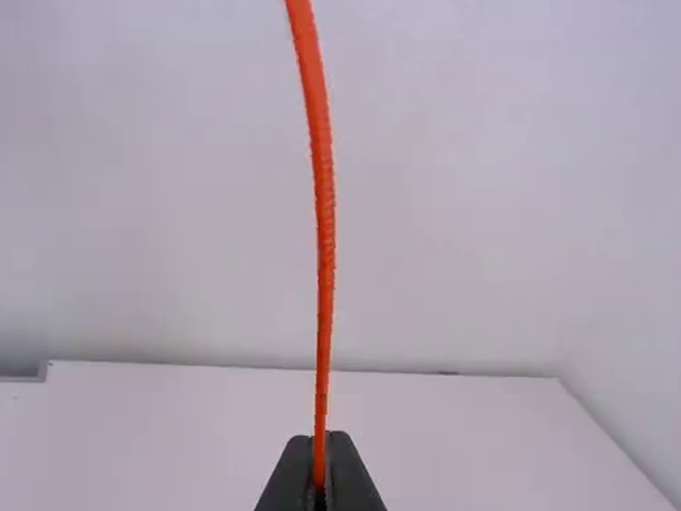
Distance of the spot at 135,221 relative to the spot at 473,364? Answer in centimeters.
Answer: 54.8 cm
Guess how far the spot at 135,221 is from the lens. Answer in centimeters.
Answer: 46.9 cm
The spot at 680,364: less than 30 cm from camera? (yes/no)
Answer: no
